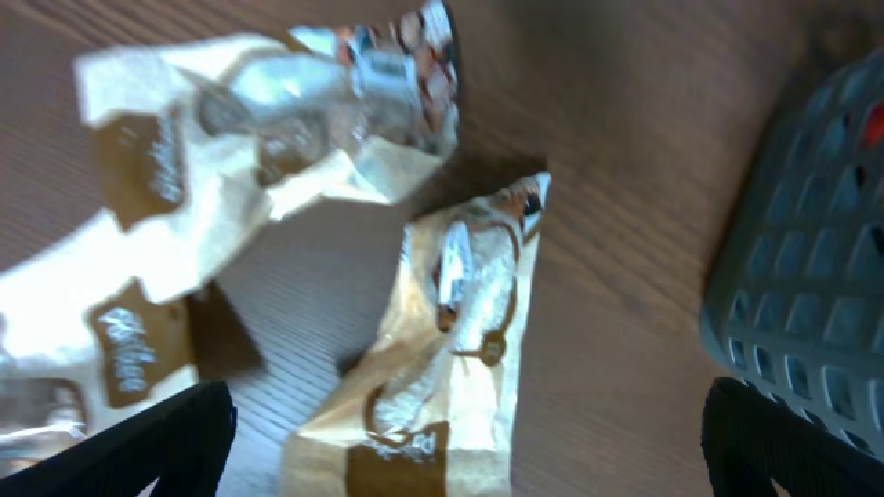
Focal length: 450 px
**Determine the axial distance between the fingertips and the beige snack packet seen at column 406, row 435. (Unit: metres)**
0.116 metres

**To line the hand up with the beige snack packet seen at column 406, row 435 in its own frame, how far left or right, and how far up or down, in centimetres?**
Left by 2.2 centimetres, then down by 14.1 centimetres

